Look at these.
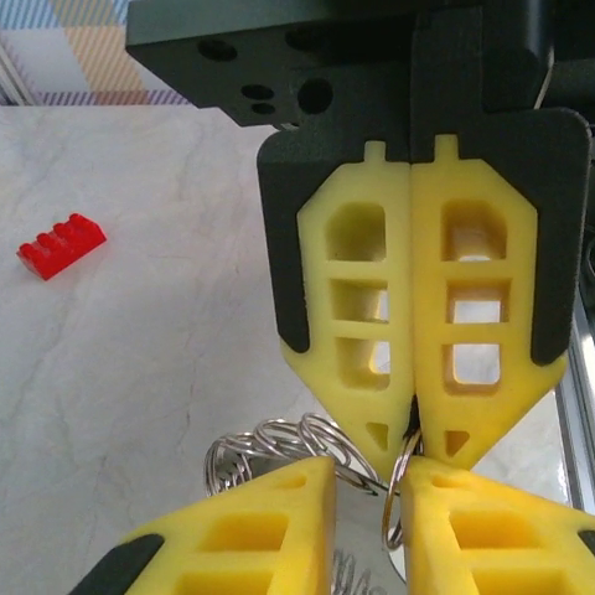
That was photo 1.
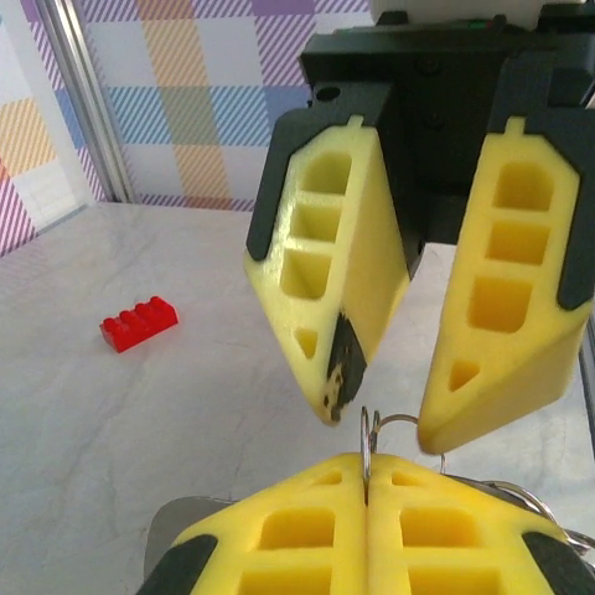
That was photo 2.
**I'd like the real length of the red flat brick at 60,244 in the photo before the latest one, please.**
0.065 meters

